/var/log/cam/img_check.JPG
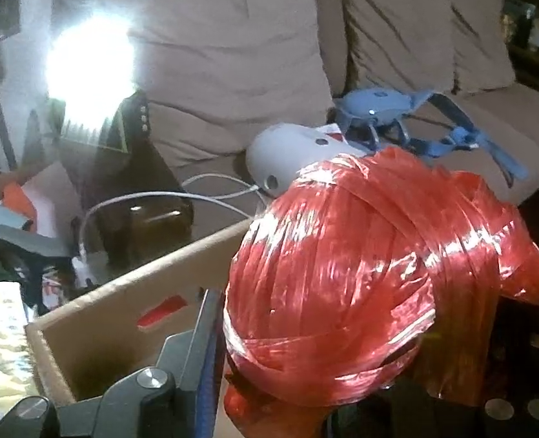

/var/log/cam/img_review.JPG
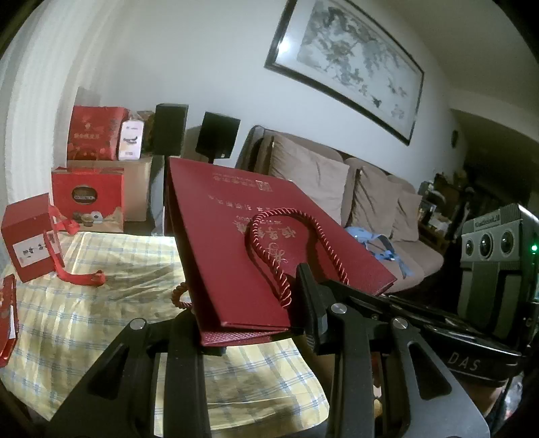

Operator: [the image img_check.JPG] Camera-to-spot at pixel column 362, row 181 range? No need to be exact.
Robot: 97 mm
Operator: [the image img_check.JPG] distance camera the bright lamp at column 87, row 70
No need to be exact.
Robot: 467 mm
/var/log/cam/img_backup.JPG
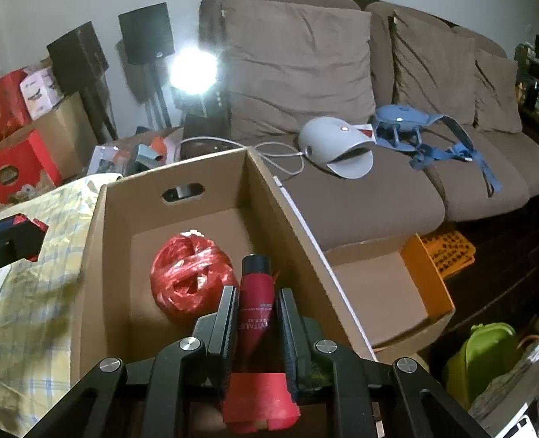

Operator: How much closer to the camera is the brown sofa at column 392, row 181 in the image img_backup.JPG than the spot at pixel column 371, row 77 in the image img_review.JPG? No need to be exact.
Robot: 603 mm
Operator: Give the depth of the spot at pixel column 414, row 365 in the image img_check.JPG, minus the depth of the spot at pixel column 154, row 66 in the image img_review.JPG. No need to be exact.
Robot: -703 mm
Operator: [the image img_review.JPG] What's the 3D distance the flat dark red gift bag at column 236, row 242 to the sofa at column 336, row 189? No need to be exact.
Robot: 1213 mm
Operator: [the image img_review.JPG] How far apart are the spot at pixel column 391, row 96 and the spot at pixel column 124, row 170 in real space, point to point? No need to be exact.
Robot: 2086 mm
